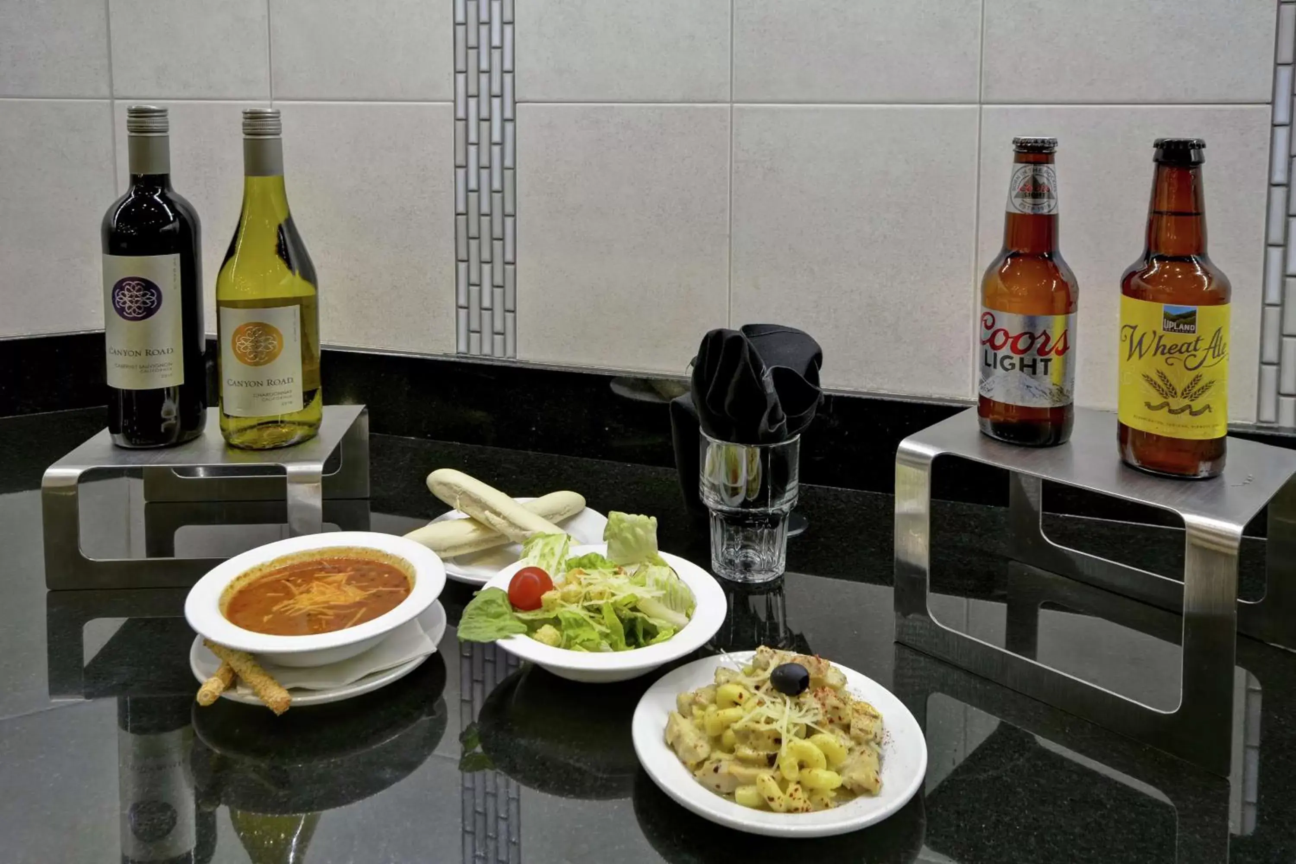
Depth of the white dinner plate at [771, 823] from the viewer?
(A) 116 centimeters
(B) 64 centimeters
A
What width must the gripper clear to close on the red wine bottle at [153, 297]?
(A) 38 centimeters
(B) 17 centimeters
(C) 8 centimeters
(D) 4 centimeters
C
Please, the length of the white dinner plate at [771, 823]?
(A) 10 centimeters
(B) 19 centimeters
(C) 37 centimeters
B
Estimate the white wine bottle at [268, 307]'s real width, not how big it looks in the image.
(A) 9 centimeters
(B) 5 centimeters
A
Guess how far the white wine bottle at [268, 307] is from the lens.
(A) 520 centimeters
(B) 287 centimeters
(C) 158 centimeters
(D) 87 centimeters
C
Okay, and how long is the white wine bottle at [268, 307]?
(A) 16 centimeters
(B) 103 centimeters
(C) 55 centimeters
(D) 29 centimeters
D
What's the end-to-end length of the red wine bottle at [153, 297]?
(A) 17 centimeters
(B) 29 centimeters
B
